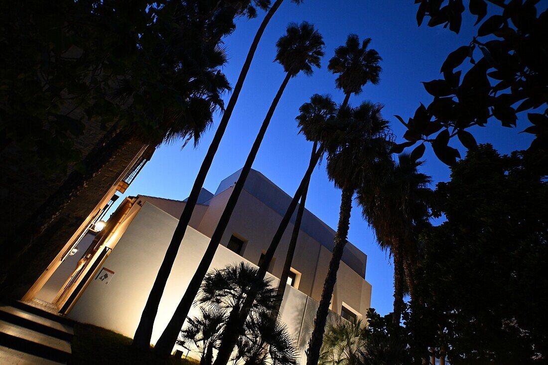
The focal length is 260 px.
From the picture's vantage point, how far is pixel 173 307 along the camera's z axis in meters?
10.4

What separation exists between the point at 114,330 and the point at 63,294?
548 centimetres

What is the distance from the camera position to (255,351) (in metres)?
6.70

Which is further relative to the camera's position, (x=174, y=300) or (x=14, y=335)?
(x=174, y=300)

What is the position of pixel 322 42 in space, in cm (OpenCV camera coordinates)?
(283, -828, 1554)

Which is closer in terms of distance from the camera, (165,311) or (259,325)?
(259,325)

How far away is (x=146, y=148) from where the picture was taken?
421 inches

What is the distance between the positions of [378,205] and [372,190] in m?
1.40

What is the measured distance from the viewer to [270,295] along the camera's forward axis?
769cm

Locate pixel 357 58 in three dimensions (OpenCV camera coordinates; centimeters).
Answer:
(522, -774, 1639)

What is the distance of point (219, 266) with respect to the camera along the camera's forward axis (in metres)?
11.9

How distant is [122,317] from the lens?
9125 mm

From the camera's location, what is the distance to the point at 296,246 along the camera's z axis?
64.4 feet

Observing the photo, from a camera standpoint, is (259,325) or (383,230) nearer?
(259,325)

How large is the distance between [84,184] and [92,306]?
4.41 meters

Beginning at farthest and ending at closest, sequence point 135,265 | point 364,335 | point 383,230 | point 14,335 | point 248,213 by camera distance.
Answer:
point 248,213 > point 383,230 > point 135,265 > point 364,335 > point 14,335

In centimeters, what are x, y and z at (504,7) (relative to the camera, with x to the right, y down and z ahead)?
(100, -76, 114)

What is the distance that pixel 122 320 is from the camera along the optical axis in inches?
359

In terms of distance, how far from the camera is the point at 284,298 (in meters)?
13.7

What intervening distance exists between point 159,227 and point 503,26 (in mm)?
11333

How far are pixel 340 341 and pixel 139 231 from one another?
454 inches

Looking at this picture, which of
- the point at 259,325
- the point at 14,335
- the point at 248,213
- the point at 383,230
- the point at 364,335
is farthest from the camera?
the point at 248,213

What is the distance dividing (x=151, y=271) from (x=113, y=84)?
705cm
